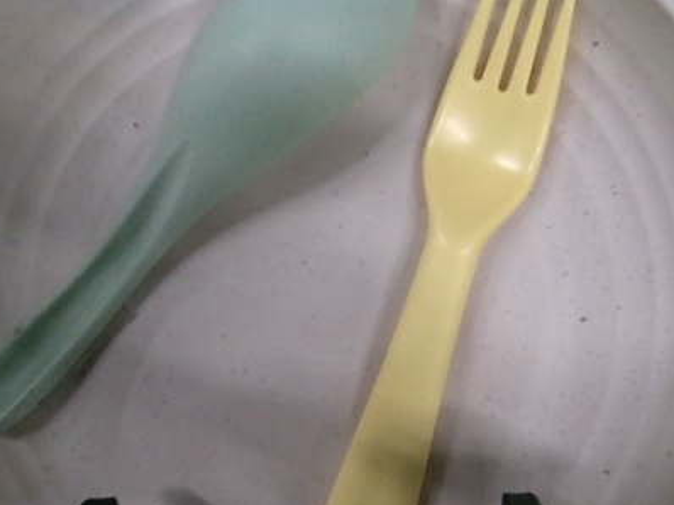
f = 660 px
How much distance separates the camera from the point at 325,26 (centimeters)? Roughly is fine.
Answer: The point at 325,26 sits about 14 cm away.
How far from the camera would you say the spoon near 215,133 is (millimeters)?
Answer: 141 mm.
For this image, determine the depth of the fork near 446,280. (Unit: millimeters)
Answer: Roughly 148 mm.
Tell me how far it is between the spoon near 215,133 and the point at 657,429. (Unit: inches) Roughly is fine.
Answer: roughly 5 in
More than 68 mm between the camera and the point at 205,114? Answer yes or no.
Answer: Yes.
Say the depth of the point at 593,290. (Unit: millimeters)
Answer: It's 153 mm away.
